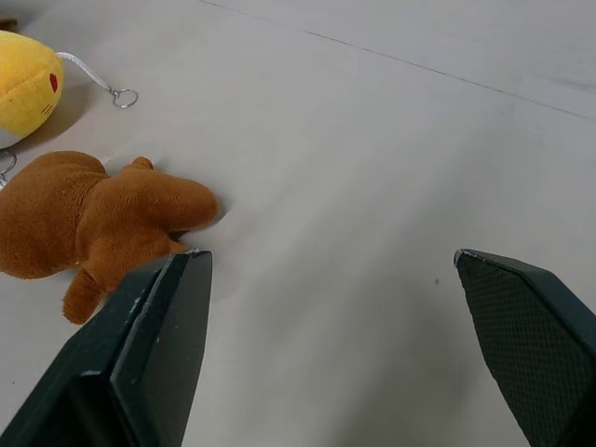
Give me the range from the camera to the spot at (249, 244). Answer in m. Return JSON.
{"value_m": 0.190}
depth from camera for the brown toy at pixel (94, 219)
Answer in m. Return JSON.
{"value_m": 0.161}
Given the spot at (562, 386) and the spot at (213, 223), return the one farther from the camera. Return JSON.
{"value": "spot at (213, 223)"}
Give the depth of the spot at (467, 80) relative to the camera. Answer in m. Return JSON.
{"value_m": 0.243}
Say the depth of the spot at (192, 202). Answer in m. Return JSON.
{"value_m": 0.175}
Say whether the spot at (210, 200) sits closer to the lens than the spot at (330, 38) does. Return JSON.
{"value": true}
